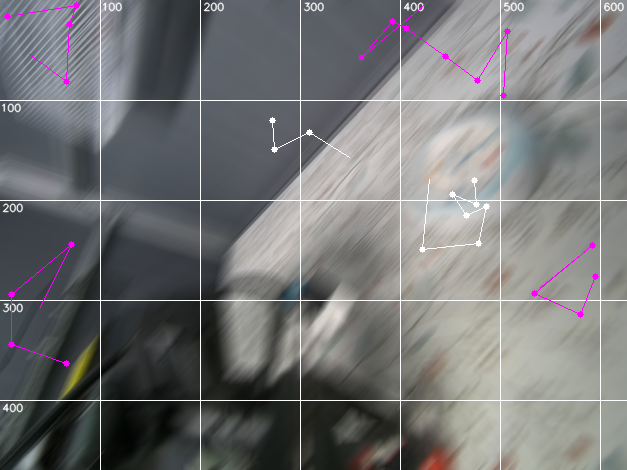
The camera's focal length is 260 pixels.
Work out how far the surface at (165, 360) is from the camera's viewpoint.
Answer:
Roughly 7 inches from the viewpoint.
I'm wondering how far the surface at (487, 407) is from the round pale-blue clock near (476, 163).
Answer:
It's about 7 inches.
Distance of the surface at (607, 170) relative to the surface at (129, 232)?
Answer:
Straight line: 39 inches.
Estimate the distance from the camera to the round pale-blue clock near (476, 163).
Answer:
Looks like 9 inches.
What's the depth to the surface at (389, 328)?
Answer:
Roughly 12 inches.
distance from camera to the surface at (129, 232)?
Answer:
Close to 32 inches.
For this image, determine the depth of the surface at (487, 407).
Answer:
Somewhere near 8 inches.
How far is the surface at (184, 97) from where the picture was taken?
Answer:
Approximately 20 inches.
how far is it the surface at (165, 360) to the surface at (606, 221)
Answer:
It comes to 12 inches.
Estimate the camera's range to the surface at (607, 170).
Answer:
The depth is 7 inches.
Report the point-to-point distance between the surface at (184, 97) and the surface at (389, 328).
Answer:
Roughly 21 inches.
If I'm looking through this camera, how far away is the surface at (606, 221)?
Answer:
About 7 inches from the camera.
